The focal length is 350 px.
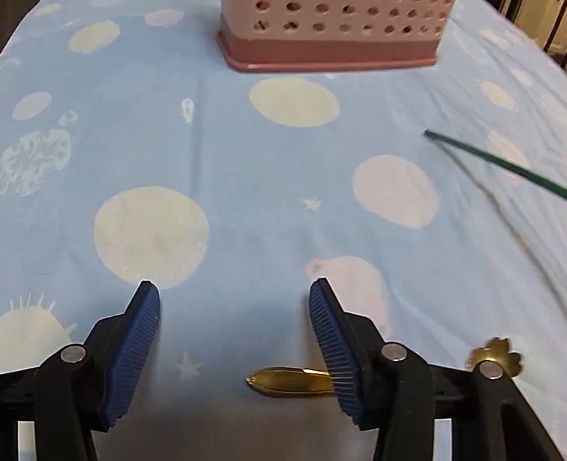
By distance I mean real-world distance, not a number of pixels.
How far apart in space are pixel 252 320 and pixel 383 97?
168 millimetres

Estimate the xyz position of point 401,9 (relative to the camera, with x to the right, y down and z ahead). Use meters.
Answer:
(0.088, -0.149, 0.196)

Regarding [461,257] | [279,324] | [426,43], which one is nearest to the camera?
[279,324]

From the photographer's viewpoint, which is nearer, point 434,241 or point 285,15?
point 434,241

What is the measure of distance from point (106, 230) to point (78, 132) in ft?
0.238

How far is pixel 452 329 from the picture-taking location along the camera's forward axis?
138mm

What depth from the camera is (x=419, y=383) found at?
0.072 meters

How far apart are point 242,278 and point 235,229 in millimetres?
23

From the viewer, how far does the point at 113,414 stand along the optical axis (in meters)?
0.066

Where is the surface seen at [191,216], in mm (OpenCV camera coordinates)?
(-41, -6, 150)

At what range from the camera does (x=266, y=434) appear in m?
0.110

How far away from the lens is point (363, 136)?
0.190 metres

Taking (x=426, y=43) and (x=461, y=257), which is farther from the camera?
(x=426, y=43)

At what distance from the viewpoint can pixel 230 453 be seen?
10.4 cm

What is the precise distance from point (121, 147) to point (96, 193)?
3.1 cm

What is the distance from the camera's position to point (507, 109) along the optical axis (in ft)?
0.775

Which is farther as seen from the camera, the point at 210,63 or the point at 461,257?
the point at 210,63

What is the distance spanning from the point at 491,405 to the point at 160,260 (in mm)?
128

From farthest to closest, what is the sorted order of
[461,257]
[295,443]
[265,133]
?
[265,133] → [461,257] → [295,443]

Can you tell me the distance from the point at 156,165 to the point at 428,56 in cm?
23.5

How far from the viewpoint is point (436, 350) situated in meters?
0.133

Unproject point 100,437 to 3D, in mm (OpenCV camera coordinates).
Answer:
(-63, 79, 98)

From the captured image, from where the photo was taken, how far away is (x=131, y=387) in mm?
83
